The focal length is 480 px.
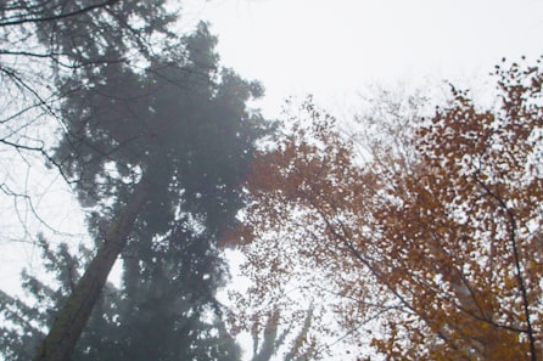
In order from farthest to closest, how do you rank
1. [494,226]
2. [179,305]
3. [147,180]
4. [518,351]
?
[179,305], [147,180], [494,226], [518,351]

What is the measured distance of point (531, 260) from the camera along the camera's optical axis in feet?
18.1

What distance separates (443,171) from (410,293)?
1660 millimetres

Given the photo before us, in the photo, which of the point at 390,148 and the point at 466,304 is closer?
the point at 466,304

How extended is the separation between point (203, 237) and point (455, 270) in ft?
16.2

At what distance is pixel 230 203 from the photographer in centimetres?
967

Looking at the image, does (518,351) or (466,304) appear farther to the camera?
(466,304)

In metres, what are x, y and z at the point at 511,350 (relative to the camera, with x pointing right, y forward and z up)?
(2.46, 4.75, -1.77)

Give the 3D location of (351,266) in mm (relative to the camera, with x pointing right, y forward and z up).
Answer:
(1353, 8069, -1531)

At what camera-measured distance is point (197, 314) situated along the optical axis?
8.90 m

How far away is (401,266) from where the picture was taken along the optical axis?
6.37m

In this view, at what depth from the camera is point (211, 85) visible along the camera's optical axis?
34.2ft

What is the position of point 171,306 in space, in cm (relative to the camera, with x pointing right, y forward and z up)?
(-211, 967, -270)

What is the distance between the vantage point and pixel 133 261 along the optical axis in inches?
368

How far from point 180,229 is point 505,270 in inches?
228

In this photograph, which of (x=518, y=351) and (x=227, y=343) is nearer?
(x=518, y=351)

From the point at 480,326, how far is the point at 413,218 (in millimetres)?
1680

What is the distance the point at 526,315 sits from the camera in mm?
3974

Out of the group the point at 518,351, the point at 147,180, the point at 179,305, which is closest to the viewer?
the point at 518,351

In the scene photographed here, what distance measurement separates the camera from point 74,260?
9.66 meters

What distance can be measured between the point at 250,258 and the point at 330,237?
194cm

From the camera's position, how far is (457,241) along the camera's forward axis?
6.24m

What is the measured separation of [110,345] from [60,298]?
8.64 ft
